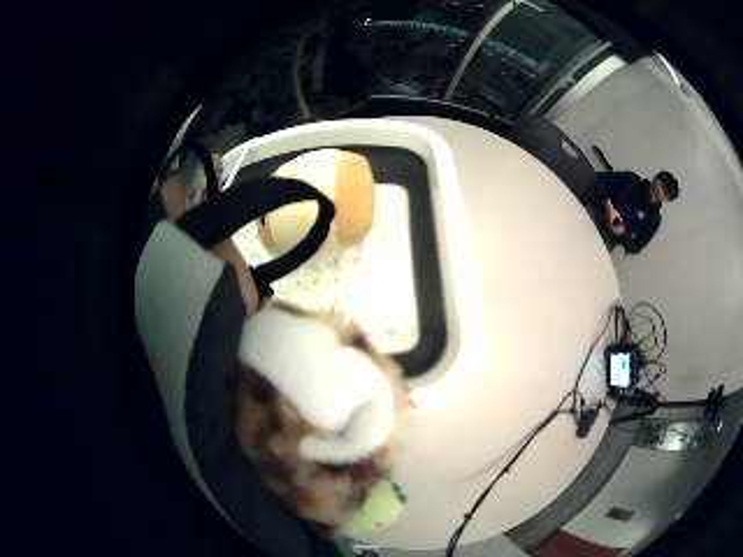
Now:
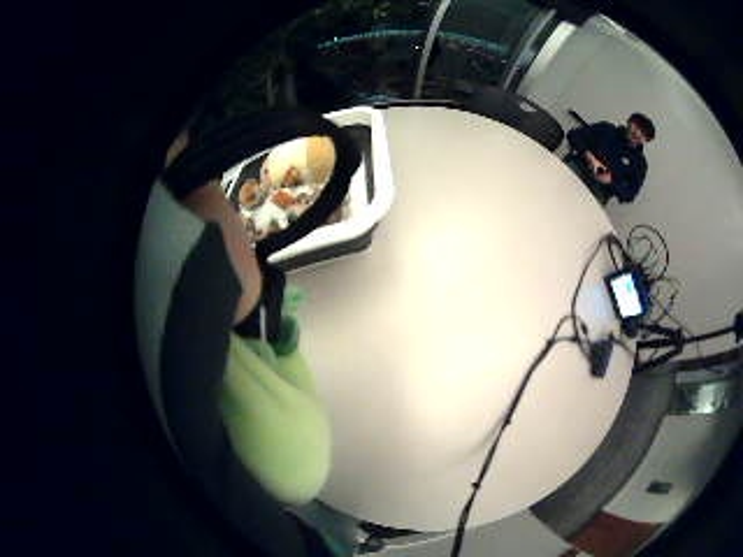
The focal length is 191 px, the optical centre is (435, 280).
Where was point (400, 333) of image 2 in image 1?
[438, 421]
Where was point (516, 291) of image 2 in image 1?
[538, 376]
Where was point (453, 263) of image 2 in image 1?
[492, 352]
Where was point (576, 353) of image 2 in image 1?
[570, 420]
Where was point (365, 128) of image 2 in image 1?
[417, 160]
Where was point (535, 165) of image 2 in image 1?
[568, 223]
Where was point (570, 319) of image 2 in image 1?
[572, 394]
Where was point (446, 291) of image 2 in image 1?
[483, 382]
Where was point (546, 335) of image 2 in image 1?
[552, 405]
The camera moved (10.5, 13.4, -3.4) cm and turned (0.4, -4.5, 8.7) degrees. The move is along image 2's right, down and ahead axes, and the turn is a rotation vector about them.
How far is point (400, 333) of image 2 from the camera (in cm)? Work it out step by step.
Match in image 1: (438, 421)
Lens distortion: too large to triangulate
Estimated depth ≈ 26.5 cm
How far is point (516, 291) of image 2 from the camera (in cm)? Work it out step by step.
Match in image 1: (538, 376)
Lens distortion: too large to triangulate
Estimated depth ≈ 31.9 cm
